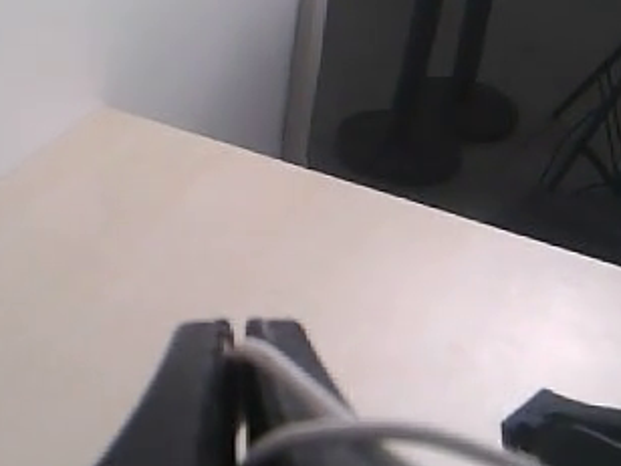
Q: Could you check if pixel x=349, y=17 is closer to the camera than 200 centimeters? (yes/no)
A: No
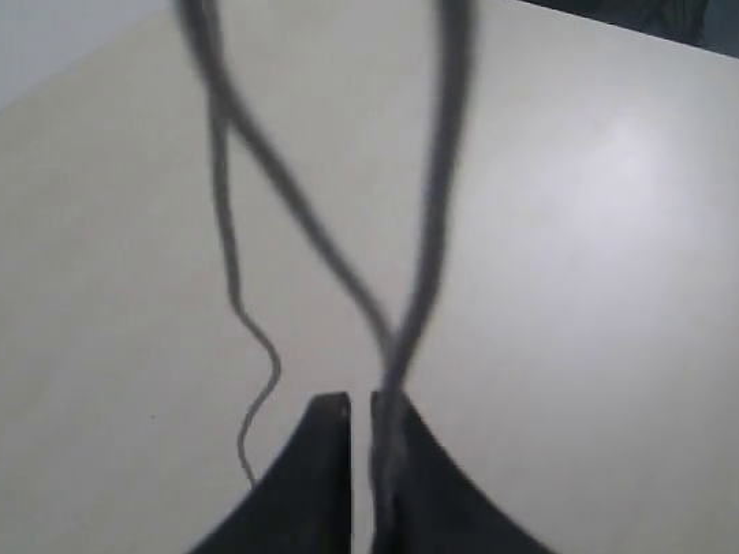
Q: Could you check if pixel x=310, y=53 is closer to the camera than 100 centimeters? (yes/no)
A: Yes
